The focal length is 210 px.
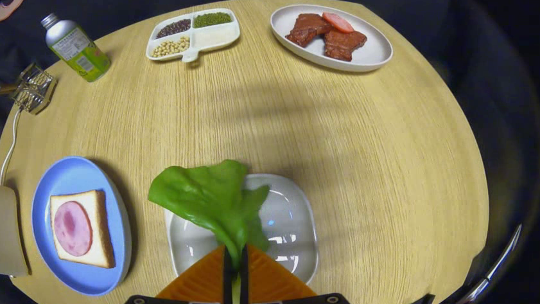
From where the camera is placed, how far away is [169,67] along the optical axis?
10.71 inches

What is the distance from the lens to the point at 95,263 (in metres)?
0.142

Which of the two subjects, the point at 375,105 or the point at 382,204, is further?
the point at 375,105

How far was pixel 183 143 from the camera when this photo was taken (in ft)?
0.742

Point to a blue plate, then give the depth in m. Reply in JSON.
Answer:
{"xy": [67, 176], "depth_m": 0.187}

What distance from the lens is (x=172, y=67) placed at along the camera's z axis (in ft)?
0.893

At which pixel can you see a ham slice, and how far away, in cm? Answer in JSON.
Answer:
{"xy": [72, 228], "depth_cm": 14.9}

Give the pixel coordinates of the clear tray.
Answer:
(292, 224)

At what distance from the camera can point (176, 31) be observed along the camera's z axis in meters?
0.299

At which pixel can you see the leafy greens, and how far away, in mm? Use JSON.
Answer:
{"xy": [210, 197], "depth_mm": 155}

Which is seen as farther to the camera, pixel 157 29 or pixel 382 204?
pixel 157 29

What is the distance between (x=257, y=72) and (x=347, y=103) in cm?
12.4

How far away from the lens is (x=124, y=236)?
15.5 cm

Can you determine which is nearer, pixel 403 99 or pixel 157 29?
pixel 403 99

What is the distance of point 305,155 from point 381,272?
6.94 inches

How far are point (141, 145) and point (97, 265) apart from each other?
0.597ft

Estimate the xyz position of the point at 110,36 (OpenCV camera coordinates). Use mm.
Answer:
(-383, -353, 338)

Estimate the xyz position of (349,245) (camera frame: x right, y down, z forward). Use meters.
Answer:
(0.085, 0.106, 0.184)

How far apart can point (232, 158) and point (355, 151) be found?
13.5 cm

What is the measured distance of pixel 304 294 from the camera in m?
0.078

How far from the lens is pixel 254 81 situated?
255 millimetres
